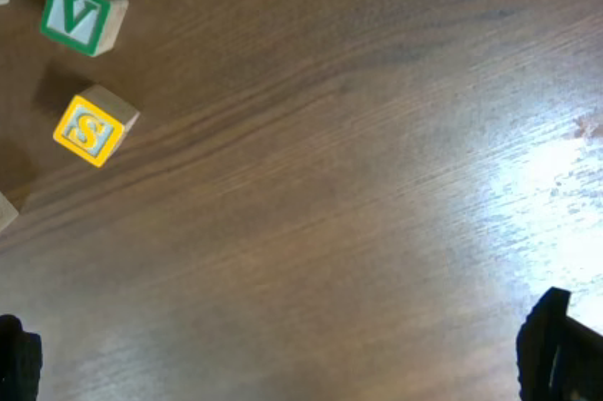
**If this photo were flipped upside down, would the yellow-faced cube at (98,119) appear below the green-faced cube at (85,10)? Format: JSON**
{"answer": "no"}

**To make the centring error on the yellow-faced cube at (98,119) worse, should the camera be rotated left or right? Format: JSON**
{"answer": "right"}

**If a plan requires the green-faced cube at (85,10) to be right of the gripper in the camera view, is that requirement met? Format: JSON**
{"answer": "no"}

